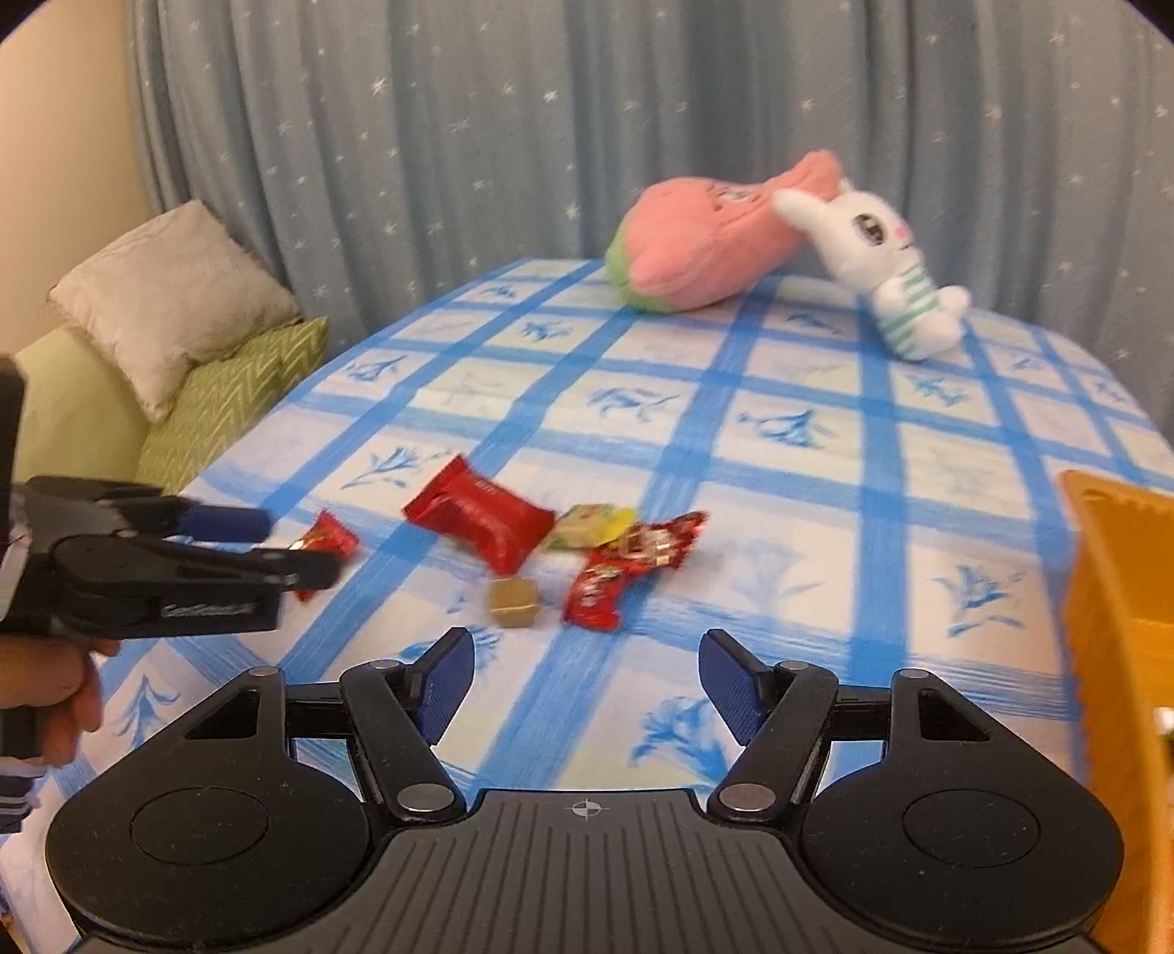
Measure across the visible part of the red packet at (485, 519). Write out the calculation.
Real span ≈ 6.1 cm
Opposite edges: (428, 484), (533, 549)
Span in pixels = √((533 - 428)² + (549 - 484)²) = 123 px
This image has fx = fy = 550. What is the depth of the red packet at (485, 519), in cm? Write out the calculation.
Depth = focal length · real span / span in pixels = 550 · 6.1 / 123 = 27.3 cm
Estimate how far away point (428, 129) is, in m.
0.670
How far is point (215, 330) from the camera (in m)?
0.823
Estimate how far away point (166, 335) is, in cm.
74.3
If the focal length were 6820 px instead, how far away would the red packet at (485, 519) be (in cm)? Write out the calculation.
Depth = focal length · real span / span in pixels = 6820 · 6.1 / 123 = 338.2 cm
